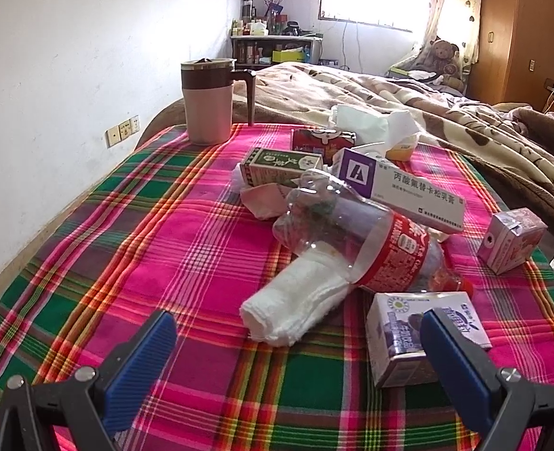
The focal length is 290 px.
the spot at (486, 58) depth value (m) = 1.575
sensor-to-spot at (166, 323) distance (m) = 0.099
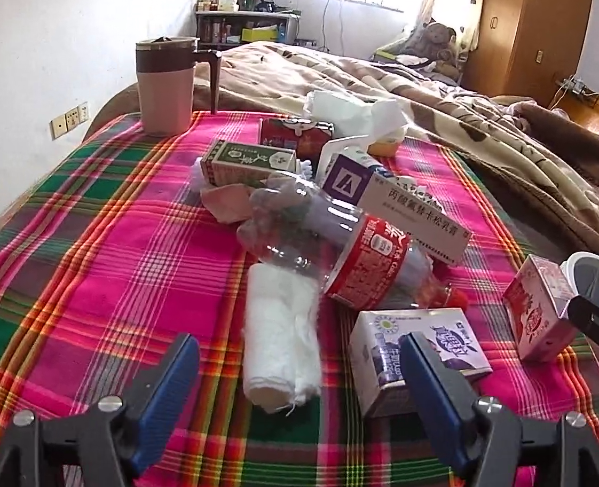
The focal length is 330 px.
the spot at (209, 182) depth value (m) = 0.252
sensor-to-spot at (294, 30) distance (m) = 2.134
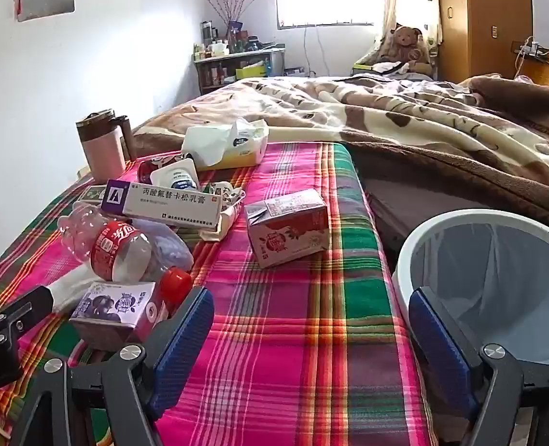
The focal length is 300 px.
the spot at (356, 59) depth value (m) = 2.303
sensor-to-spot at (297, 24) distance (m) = 2.248
